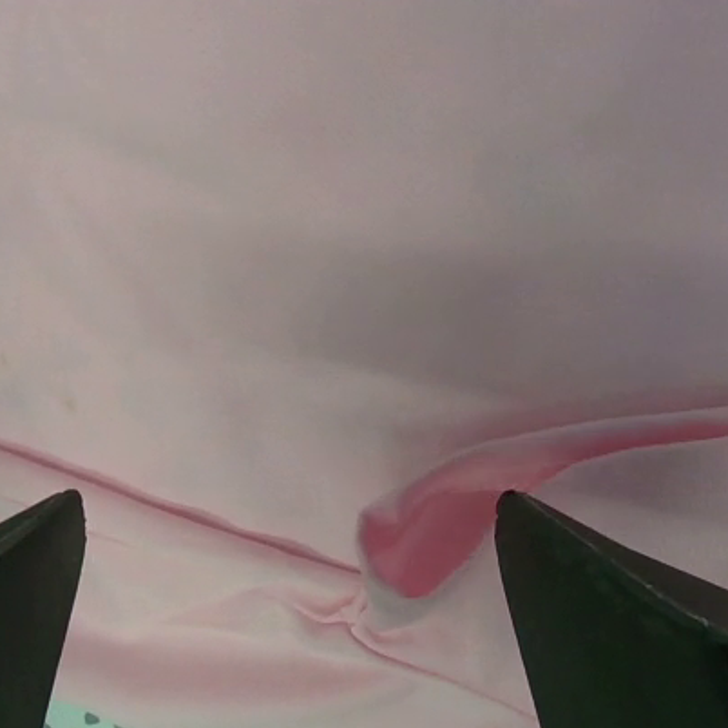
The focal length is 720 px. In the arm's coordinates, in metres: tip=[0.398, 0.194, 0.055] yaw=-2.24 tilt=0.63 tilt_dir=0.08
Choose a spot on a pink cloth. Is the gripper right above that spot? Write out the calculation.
Pink cloth: pixel (254, 261)
Where the gripper would land: (368, 426)
Gap right in the picture ≈ -0.031 m
Gap up in the picture ≈ 0.041 m
Picture right, in the arm's axes = (cos(yaw), sin(yaw)) = (cos(-2.24), sin(-2.24)) = (-0.620, -0.784)
Picture up, in the arm's axes = (-sin(yaw), cos(yaw)) = (0.784, -0.620)
Move = gap right × picture right + gap up × picture up = -0.031 × (-0.620, -0.784) + 0.041 × (0.784, -0.620) = (0.051, -0.001) m
Goal = tip + move = (0.398, 0.194) + (0.051, -0.001) = (0.449, 0.193) m
Length of the move = √(0.051² + (-0.001)²) = 0.051 m
Lined up (within 0.02 m)? 0.051 ≥ 0.02, so no
